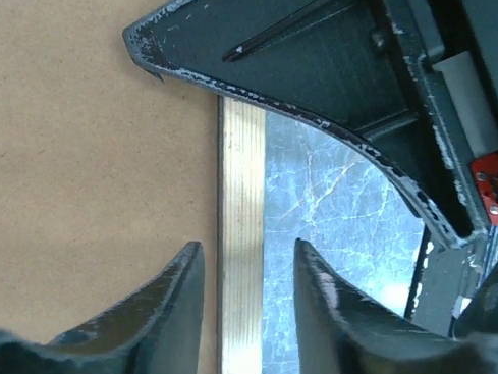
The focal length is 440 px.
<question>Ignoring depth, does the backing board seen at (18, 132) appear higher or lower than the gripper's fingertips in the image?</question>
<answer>higher</answer>
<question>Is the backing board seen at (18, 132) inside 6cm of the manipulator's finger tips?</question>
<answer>no</answer>
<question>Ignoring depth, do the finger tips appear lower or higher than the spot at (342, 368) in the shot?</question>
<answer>higher</answer>
